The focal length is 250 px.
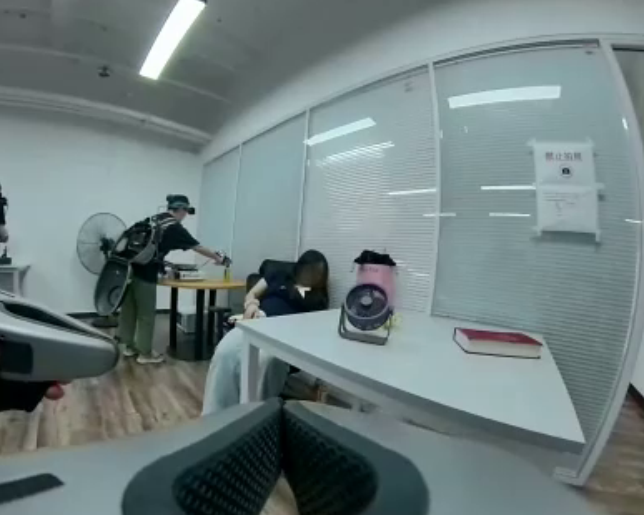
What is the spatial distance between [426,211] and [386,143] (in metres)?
0.579

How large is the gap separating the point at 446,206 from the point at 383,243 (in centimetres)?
45.5

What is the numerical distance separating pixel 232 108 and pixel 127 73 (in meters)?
1.541

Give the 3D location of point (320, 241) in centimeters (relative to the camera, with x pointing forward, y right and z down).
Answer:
(202.8, -1.1, -12.7)

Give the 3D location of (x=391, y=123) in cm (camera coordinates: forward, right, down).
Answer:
(168.6, 50.9, -94.1)

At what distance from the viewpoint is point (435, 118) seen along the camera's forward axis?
148.0 cm

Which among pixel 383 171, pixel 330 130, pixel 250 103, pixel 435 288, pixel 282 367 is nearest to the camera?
pixel 282 367

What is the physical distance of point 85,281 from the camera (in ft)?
8.236

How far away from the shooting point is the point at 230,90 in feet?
10.705

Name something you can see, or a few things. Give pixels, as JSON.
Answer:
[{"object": "glass wall", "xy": [528, 163]}]

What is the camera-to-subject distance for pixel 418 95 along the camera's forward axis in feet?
5.118

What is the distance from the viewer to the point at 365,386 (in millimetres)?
548

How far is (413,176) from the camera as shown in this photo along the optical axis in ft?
5.161

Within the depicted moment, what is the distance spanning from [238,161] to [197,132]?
116.8cm

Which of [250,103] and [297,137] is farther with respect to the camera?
[250,103]

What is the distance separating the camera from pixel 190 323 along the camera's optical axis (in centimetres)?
275.5

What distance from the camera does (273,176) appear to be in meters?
2.489

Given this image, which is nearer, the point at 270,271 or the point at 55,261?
the point at 270,271
